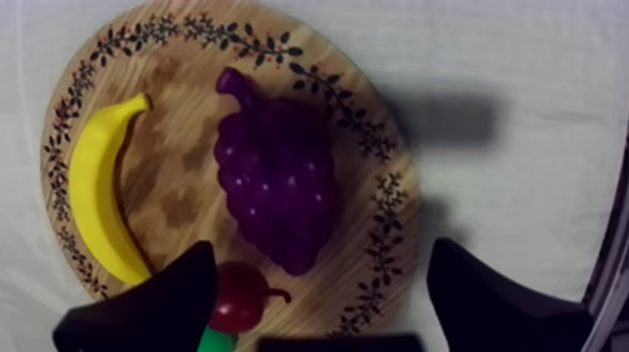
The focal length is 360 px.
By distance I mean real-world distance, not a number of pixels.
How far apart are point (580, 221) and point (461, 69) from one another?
0.498 ft

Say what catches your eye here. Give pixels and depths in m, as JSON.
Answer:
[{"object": "small red fruit", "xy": [239, 294], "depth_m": 0.235}, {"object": "round wooden board", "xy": [178, 159], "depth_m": 0.251}]

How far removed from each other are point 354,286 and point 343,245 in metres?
0.033

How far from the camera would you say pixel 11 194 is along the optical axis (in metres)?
0.296

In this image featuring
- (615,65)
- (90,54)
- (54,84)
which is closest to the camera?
(615,65)

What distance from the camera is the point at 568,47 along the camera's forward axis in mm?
188

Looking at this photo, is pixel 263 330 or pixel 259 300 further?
pixel 263 330

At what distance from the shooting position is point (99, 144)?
22.5cm

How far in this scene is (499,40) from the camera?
196mm

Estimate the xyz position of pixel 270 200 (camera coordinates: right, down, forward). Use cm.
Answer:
(-2.4, 1.2, 19.2)

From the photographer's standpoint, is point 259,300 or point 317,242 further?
point 259,300

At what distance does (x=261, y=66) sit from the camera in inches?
8.50

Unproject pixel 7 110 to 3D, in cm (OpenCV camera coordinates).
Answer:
(-31.2, -7.0, 26.5)

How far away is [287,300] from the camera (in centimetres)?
27.0

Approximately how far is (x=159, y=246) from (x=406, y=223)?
0.641 feet

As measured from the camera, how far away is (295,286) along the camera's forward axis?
10.53 inches

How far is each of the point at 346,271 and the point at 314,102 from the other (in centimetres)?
11.9

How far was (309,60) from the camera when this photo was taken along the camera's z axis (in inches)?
8.21
